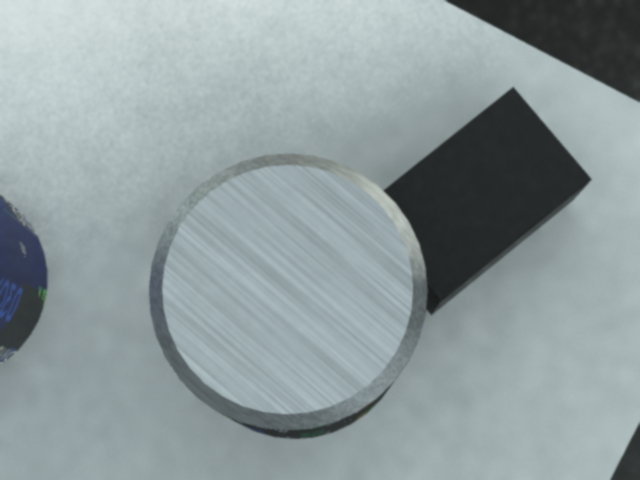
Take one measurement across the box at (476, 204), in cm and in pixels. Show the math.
Real size ≈ 4.0 cm
Edge pixels: (433, 151), (512, 248)
Size in pixels = √((512 - 433)² + (248 - 151)²) = 125 px
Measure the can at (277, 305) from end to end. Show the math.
Real size ≈ 7.3 cm
Edge pixels: (207, 404), (368, 179)
Size in pixels = √((368 - 207)² + (404 - 179)²) = 277 px
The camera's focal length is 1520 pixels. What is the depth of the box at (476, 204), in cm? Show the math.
Depth = focal length × real size / size in pixels = 1520 × 4.0 / 125 = 48.6 cm
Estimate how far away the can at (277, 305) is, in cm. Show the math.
Depth = focal length × real size / size in pixels = 1520 × 7.3 / 277 = 40.1 cm
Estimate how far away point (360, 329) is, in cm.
39.8
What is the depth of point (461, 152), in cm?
47.7
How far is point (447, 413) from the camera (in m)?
0.504
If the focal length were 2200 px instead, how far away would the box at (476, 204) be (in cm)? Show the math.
Depth = focal length × real size / size in pixels = 2200 × 4.0 / 125 = 70.4 cm
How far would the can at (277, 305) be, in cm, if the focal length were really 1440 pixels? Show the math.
Depth = focal length × real size / size in pixels = 1440 × 7.3 / 277 = 37.9 cm
